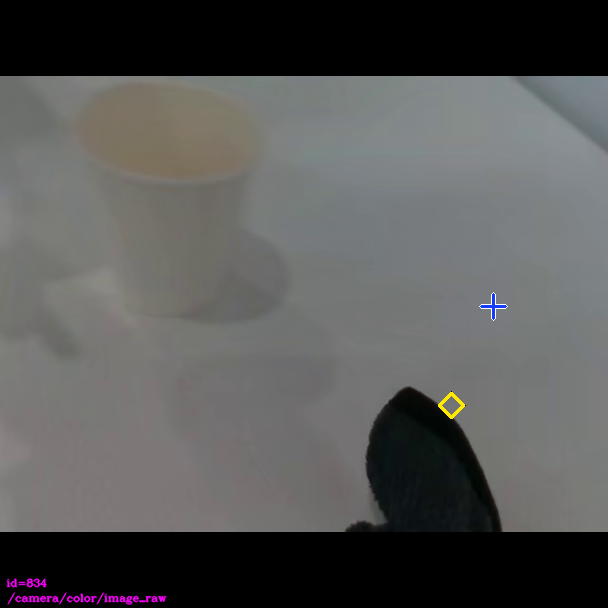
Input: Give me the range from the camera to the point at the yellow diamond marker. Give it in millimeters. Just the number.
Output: 262
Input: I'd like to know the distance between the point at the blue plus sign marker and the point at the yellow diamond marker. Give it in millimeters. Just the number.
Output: 76
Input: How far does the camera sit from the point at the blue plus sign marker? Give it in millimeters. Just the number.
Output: 312
